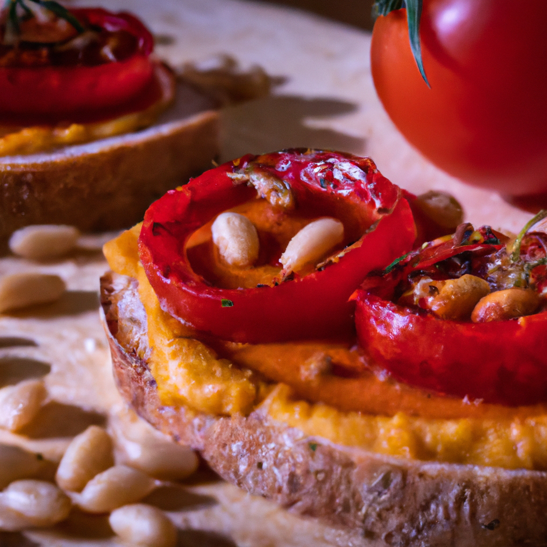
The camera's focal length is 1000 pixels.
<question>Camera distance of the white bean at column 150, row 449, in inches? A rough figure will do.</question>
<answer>6in.</answer>
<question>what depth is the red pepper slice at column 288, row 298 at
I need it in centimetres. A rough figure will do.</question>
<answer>Roughly 15cm from the viewpoint.</answer>
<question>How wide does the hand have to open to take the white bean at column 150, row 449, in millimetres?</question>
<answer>About 7mm.</answer>
